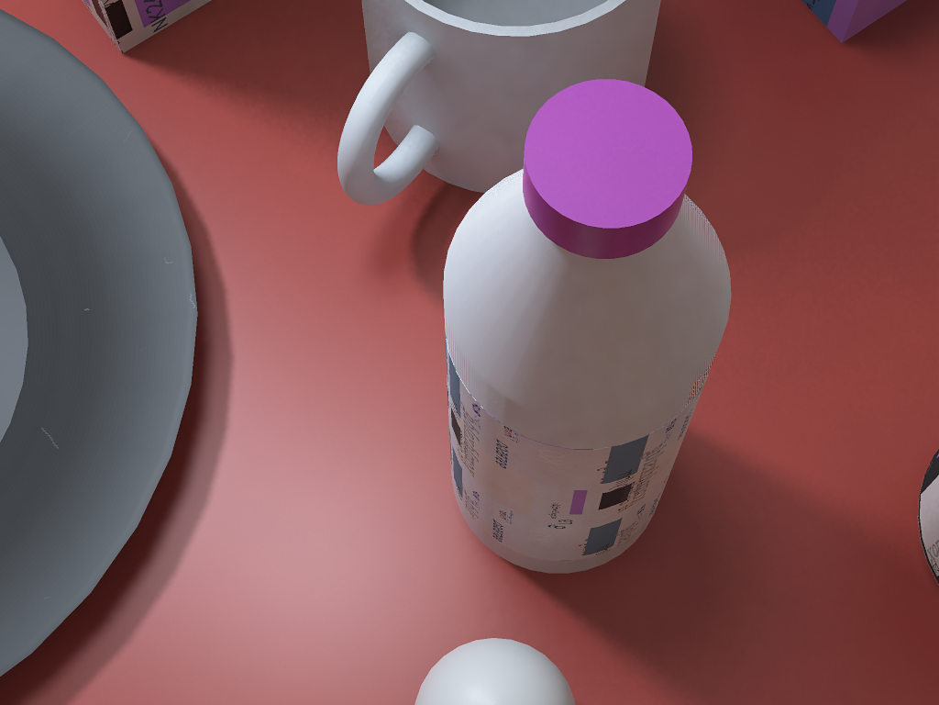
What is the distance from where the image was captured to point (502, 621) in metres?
0.451

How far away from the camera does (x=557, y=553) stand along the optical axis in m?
0.435

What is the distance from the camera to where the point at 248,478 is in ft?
1.531

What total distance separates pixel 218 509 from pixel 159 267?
73 millimetres

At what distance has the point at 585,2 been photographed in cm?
52.0

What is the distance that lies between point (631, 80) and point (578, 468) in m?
0.153

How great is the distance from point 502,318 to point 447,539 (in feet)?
0.496

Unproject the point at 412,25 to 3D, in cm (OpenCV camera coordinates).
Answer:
(-1.5, -8.7, 42.8)

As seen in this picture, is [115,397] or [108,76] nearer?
[115,397]

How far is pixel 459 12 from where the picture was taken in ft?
1.702

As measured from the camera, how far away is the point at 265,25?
522mm

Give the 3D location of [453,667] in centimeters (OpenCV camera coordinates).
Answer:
(-0.4, 8.0, 41.1)

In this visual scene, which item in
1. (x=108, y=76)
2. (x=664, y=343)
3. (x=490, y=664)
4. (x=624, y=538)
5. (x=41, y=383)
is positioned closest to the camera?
(x=664, y=343)

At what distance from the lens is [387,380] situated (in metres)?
0.477

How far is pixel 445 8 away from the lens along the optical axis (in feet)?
1.704

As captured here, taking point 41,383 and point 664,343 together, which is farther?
point 41,383

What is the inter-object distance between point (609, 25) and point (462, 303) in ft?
0.411

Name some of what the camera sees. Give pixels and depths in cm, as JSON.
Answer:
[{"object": "mug", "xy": [477, 83], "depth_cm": 43.9}]
